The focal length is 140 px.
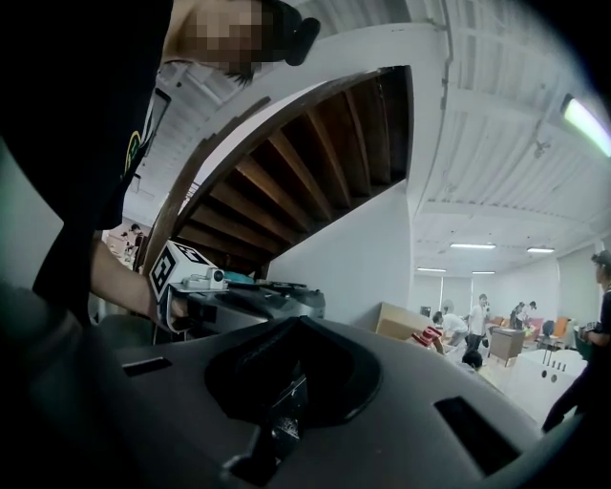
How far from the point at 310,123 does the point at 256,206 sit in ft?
2.607

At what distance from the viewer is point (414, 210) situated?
1.751 meters

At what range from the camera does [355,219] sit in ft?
5.320

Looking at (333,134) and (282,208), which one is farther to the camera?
(282,208)

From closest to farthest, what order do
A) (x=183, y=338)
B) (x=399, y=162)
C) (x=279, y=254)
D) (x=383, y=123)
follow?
(x=183, y=338) → (x=383, y=123) → (x=399, y=162) → (x=279, y=254)

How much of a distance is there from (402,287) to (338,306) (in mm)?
698

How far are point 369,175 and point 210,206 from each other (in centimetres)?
161.5

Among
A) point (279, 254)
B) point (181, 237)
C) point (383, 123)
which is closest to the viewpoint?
point (383, 123)

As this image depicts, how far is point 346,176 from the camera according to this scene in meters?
1.352

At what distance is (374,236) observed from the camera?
1.491 meters

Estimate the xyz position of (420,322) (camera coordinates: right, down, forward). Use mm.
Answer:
(1016, 701, 978)

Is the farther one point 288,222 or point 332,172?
point 288,222

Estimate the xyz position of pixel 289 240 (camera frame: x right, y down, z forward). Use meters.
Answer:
(-0.192, -0.035, 1.732)

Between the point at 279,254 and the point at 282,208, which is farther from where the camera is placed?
the point at 279,254

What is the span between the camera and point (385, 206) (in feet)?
4.967

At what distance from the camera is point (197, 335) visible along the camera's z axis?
0.476 feet

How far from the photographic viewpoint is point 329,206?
1.654 m

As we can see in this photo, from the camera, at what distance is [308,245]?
1.789m

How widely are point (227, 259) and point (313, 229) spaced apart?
1.057m

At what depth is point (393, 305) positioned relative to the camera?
124.9 cm

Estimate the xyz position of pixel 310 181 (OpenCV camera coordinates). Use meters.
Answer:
(0.045, -0.541, 1.214)

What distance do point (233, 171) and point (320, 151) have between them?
2.109ft

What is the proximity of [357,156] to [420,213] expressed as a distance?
150.9 cm
